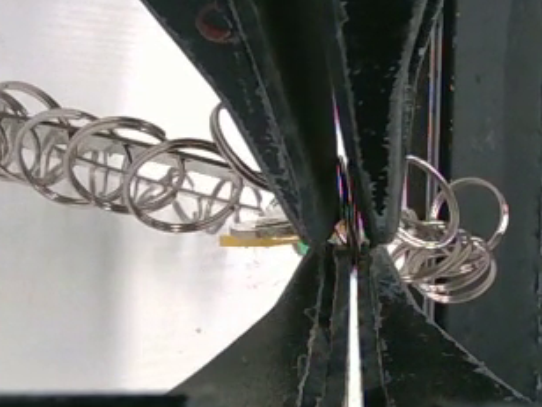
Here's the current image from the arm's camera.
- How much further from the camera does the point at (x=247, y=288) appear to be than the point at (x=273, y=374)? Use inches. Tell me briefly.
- It's 10.4 inches deeper.
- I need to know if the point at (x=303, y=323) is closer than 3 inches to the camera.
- Nope
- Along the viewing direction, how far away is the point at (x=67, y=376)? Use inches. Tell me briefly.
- 12.7 inches.
